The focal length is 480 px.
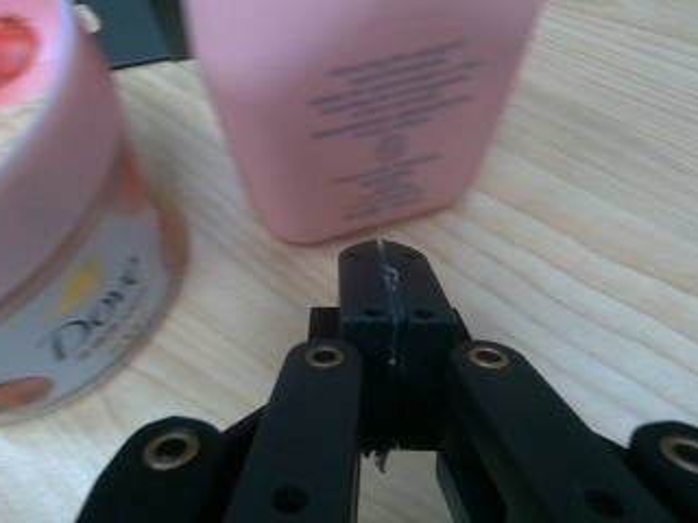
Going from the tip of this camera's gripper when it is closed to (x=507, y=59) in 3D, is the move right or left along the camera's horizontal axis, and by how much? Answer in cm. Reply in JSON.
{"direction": "right", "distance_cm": 2.7}

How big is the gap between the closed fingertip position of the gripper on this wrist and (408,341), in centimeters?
3.7

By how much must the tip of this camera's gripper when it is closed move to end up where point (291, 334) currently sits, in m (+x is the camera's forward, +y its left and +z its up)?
(0.017, 0.020, -0.014)

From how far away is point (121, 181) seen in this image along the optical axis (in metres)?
0.100

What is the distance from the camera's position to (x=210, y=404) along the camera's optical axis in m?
0.121

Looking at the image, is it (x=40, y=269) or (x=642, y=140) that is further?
(x=642, y=140)

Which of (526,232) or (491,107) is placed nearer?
(491,107)

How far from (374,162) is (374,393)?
5.5 centimetres

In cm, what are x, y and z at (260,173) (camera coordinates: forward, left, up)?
(10.8, 2.0, 2.0)

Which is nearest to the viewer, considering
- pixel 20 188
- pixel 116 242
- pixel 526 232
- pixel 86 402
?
pixel 20 188

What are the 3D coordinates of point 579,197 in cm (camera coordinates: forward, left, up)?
(15.1, -7.2, 2.0)

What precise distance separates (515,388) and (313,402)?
1.09 inches

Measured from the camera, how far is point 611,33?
186mm

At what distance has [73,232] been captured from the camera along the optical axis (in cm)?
8.7

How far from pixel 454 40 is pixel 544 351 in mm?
83

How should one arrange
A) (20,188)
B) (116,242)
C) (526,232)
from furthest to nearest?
(526,232), (116,242), (20,188)

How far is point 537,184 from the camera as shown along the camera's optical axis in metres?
0.153

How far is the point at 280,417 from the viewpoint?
2.31 inches

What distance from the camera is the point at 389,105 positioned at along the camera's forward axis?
0.096 metres

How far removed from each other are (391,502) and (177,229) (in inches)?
3.75

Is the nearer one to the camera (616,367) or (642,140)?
(616,367)

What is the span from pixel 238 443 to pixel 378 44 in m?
0.068

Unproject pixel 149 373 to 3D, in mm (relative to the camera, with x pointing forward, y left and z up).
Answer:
(125, 54, -30)

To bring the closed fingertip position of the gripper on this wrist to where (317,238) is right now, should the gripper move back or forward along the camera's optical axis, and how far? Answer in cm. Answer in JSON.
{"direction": "forward", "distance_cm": 2.2}

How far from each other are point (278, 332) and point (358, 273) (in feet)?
0.159

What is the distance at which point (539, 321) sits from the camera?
13.2 centimetres

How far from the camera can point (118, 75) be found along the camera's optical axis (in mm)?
178
